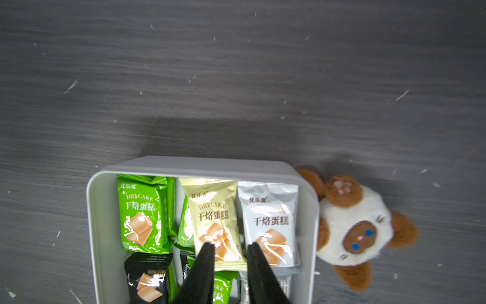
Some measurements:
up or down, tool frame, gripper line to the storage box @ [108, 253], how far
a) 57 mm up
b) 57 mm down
b) 57 mm down
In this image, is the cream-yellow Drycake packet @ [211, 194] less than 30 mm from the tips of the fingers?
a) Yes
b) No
b) No
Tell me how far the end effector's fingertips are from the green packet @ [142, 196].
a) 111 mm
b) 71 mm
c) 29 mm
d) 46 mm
a) 111 mm
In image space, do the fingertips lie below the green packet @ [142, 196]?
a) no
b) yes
b) yes
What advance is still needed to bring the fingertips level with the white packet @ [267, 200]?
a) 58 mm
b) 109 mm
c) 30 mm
a) 58 mm
